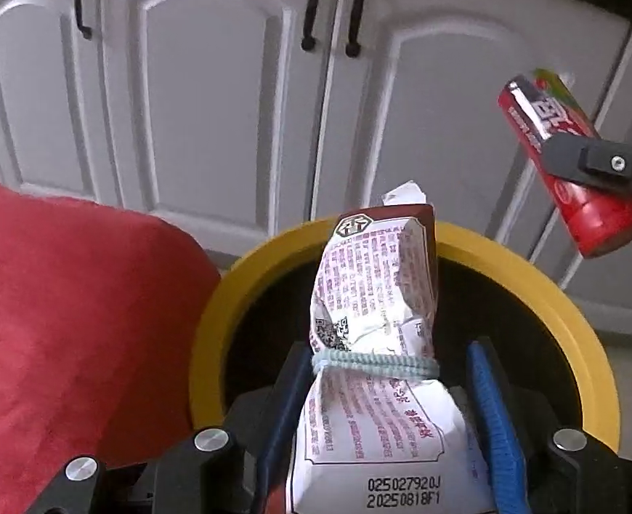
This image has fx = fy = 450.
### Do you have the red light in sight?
no

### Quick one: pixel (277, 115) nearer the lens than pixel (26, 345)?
no

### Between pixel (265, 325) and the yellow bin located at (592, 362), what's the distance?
approximately 23.0 centimeters

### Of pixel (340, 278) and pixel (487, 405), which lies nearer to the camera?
pixel (487, 405)

